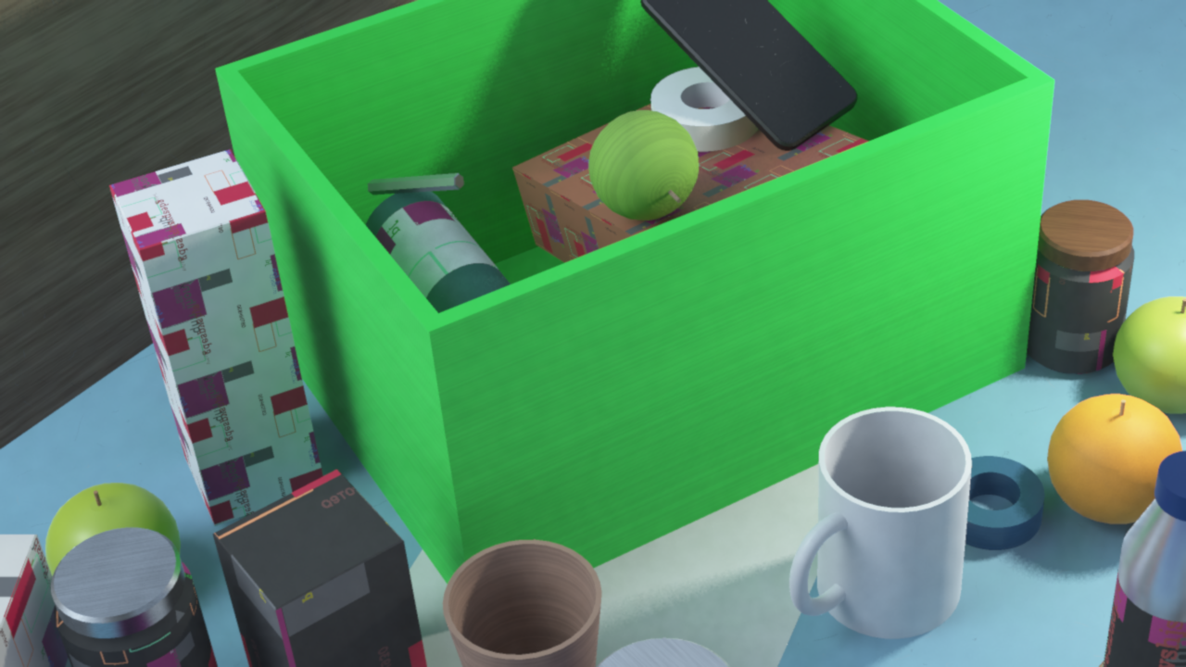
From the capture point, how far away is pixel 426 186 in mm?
1202

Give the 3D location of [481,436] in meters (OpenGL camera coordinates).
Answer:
(-0.060, -0.055, -1.035)

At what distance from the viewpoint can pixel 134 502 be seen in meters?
1.11

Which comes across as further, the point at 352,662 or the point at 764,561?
the point at 764,561

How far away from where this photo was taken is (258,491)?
3.898 feet

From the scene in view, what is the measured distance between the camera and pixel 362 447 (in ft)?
3.96

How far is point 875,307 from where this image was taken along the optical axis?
1.14 m

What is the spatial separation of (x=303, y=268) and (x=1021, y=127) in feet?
1.42

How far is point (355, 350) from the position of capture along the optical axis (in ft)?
3.70

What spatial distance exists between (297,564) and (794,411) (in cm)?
32.9

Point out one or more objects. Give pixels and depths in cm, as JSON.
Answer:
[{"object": "jar", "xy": [1079, 285], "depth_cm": 119.1}, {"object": "mug", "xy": [883, 547], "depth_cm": 104.1}]

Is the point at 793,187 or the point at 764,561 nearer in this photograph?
the point at 793,187

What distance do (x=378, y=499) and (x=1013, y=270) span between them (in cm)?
41.6

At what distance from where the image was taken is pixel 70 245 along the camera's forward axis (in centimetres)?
149.0

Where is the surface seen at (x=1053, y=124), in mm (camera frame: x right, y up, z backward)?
(347, 157, -1459)

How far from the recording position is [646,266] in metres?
1.03

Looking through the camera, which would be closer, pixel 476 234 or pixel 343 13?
pixel 476 234

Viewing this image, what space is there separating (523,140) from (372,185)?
0.439ft
